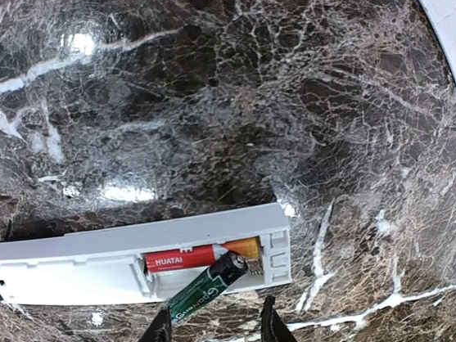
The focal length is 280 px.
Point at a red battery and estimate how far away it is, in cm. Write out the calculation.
Pixel: (205, 255)
Edges: (147, 264), (258, 247)
Apparent size = √((258 - 147)² + (264 - 247)²) = 112 px
Physical size ≈ 4.2 cm
Distance = focal length · physical size / apparent size = 280 · 4.2 / 112 = 10.5 cm
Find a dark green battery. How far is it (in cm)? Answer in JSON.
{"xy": [231, 267], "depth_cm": 9.4}
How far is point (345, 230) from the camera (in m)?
0.125
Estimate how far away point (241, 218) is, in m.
0.109
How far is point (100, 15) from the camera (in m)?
0.088
